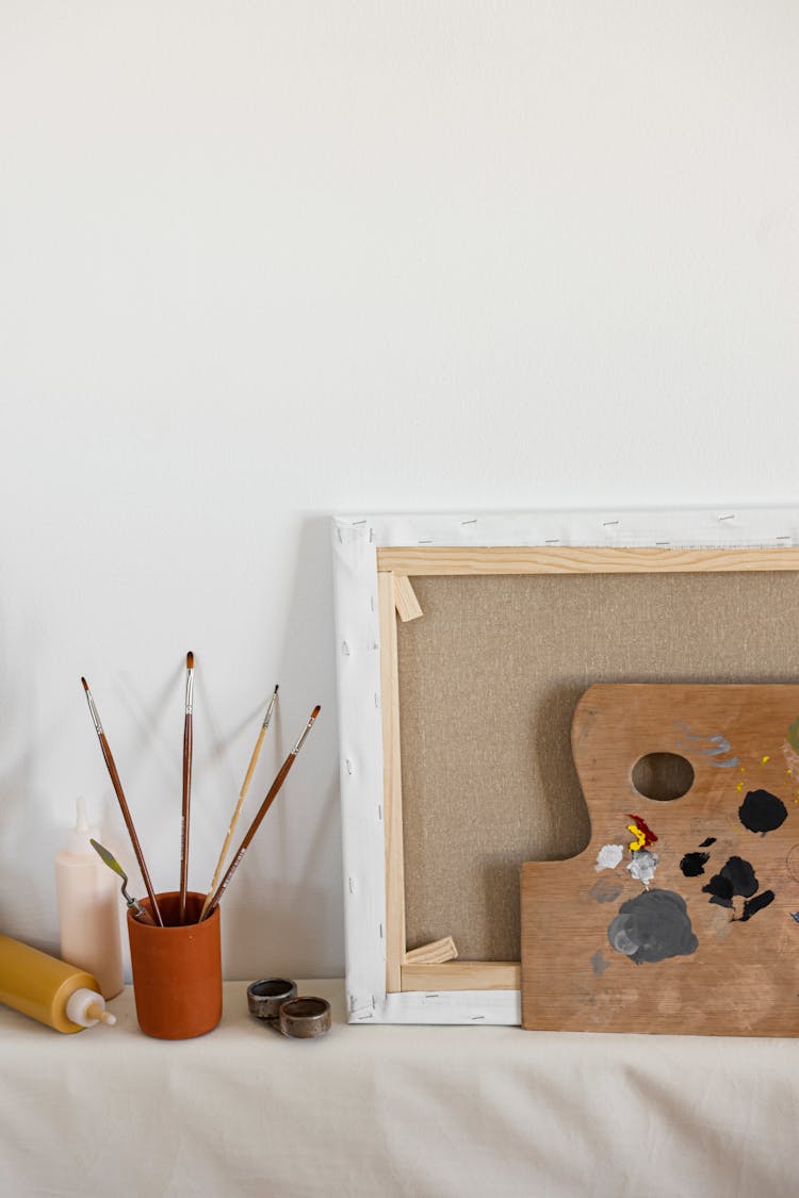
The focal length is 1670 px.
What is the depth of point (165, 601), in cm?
120.9
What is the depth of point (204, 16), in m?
1.16
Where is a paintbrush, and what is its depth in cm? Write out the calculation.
Location: (185, 777)
Opposite edges: (181, 921), (191, 653)
Apparent size = sqrt((191 - 181)^2 + (921 - 653)^2) = 268 px
True size: about 18.9 cm
Depth = focal length * true size / apparent size = 1670 * 18.9 / 268 = 117.8 cm
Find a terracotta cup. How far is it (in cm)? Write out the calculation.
Location: (176, 969)
Opposite edges: (174, 890), (179, 1038)
Apparent size = sqrt((179 - 174)^2 + (1038 - 890)^2) = 148 px
True size: about 10.2 cm
Depth = focal length * true size / apparent size = 1670 * 10.2 / 148 = 115.1 cm
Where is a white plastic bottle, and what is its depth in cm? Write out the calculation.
Location: (88, 907)
Opposite edges: (79, 799), (103, 996)
Apparent size = sqrt((103 - 79)^2 + (996 - 799)^2) = 198 px
True size: about 14.2 cm
Depth = focal length * true size / apparent size = 1670 * 14.2 / 198 = 119.8 cm
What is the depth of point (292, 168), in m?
1.17
